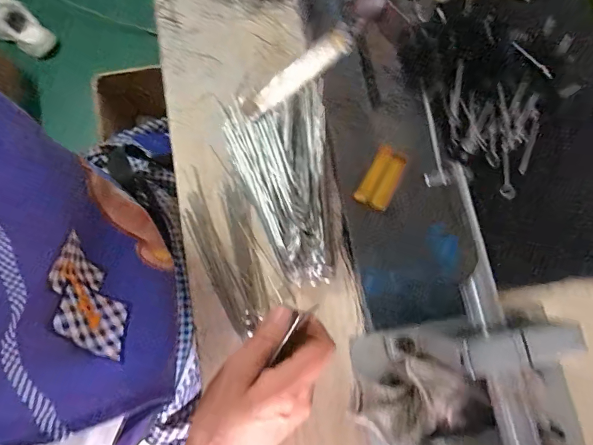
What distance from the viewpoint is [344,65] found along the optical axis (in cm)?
37.6

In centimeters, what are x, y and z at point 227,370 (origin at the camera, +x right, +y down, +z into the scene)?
(-4.7, 10.0, 26.6)

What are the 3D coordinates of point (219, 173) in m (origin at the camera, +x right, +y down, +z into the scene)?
(-0.079, -0.050, 0.403)

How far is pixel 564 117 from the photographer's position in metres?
0.37

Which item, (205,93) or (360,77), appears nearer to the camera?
(360,77)

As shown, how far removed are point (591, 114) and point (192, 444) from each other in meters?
0.45

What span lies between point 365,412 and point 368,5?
276mm

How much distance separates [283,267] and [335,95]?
17.2 cm

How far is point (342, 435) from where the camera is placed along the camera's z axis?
0.36 m

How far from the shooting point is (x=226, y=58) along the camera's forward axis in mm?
430

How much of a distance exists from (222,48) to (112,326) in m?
0.33

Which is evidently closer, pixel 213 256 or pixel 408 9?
pixel 408 9

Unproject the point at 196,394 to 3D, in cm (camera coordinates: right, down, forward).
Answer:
(-10.1, 17.3, 39.5)

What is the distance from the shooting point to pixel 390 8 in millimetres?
258

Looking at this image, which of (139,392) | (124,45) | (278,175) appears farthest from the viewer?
(124,45)

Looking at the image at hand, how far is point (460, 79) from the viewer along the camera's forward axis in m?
0.39

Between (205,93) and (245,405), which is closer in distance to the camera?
(245,405)

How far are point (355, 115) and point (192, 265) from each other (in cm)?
21.9

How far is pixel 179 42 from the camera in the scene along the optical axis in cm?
43.7

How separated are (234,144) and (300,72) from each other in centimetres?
14.3

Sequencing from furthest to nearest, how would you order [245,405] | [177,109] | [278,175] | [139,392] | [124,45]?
[124,45]
[177,109]
[278,175]
[139,392]
[245,405]

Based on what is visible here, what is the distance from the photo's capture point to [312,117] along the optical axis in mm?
385

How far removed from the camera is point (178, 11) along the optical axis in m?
0.45
